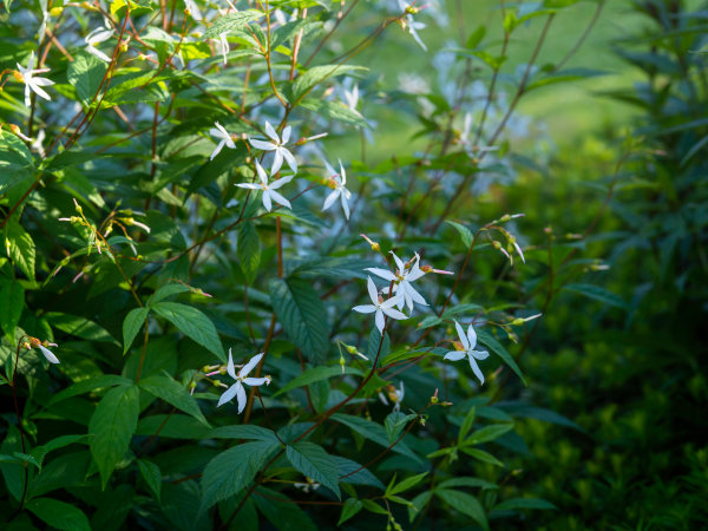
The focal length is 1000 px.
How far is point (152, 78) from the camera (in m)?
0.63
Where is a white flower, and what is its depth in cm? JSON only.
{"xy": [469, 351], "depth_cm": 57.7}
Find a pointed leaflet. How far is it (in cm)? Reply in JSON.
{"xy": [113, 427], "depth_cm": 57.8}
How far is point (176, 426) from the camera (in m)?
0.65
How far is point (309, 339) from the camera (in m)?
0.67
